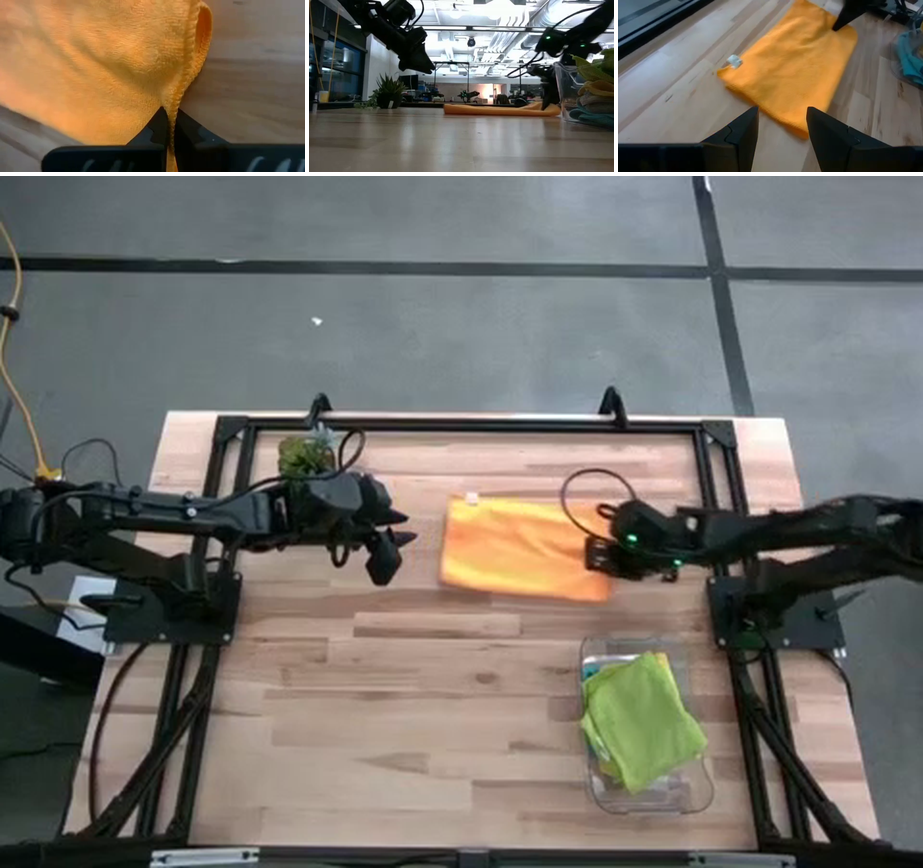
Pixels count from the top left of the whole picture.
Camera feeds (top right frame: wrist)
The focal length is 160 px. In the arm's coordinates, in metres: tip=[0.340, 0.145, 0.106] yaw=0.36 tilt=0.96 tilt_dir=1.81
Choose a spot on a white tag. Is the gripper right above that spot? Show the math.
White tag: pixel (733, 60)
Spot straight below the gripper: (764, 150)
Offset right in the picture ≈ -0.060 m
Offset up in the picture ≈ 0.144 m
Picture right, in the arm's axes = (cos(yaw), sin(yaw)) = (cos(0.36), sin(0.36)) = (0.936, 0.352)
Picture up, in the arm's axes = (-sin(yaw), cos(yaw)) = (-0.352, 0.936)
Move = offset right · picture right + offset up · picture up = -0.060 · (0.936, 0.352) + 0.144 · (-0.352, 0.936) = (-0.107, 0.114) m
New position = tip + move = (0.340, 0.145) + (-0.107, 0.114) = (0.233, 0.259) m
Length of the move = √((-0.107)² + 0.114²) = 0.156 m
Lined up (within 0.02 m)? 0.156 ≥ 0.02, so no
